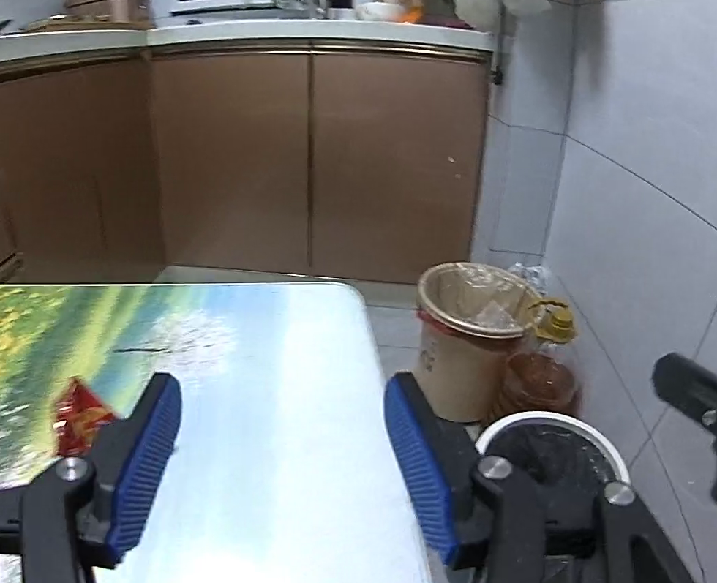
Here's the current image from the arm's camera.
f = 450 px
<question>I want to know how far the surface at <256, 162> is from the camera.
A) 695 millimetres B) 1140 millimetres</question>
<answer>B)</answer>
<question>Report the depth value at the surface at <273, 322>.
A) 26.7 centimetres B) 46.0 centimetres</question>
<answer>B)</answer>
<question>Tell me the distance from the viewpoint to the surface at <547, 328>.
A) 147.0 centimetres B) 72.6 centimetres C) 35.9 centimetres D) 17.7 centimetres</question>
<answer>B)</answer>
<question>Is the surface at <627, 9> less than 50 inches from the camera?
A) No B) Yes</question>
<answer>B)</answer>
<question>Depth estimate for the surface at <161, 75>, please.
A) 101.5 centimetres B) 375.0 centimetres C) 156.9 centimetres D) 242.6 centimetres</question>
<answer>A)</answer>
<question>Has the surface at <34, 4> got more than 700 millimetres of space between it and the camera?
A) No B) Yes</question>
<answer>B)</answer>
